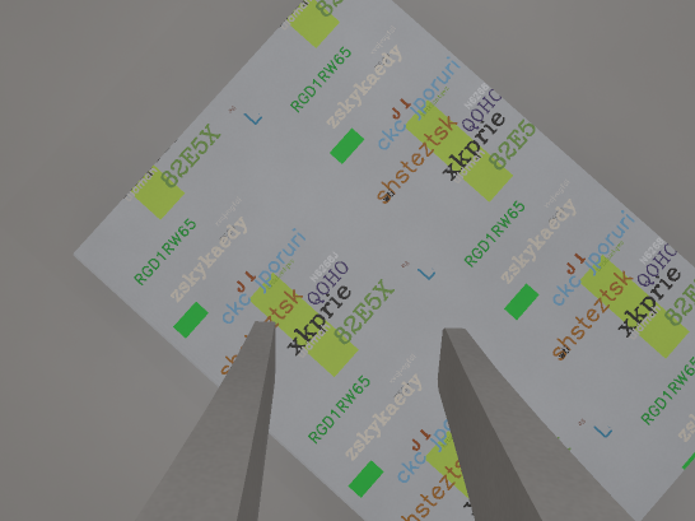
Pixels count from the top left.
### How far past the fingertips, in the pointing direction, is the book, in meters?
Something like 0.104 metres.

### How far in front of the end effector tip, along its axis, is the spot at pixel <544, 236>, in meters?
I'd say 0.107 metres.

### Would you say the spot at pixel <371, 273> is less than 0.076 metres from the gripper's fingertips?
no

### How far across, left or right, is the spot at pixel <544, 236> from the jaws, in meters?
0.075 metres right to line up with the spot at pixel <544, 236>.

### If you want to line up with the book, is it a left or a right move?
right

